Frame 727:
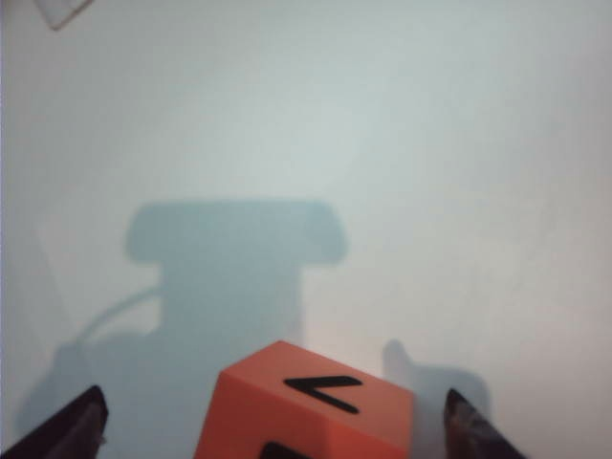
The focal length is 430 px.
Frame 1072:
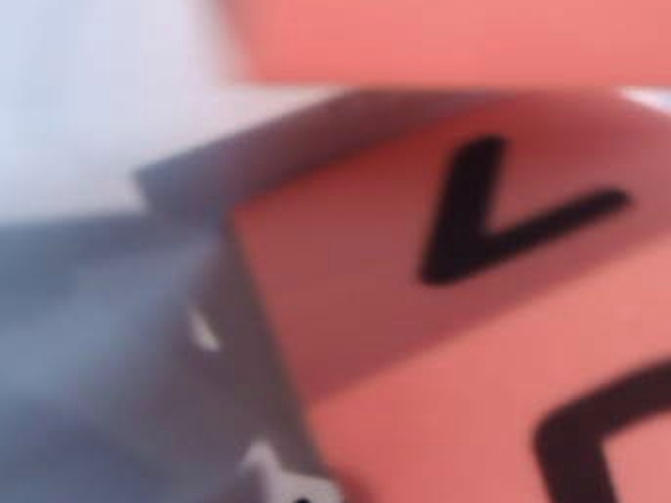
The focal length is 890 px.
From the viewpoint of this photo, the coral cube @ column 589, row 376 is 7.4cm away.
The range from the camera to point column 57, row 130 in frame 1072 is 11.2cm.
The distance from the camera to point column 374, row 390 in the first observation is 13.6cm.
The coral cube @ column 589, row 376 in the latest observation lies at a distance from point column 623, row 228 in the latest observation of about 1.3cm.
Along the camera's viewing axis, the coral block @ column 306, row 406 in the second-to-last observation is 10.5cm out.
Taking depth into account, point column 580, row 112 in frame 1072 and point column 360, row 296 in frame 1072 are 3.9cm apart.
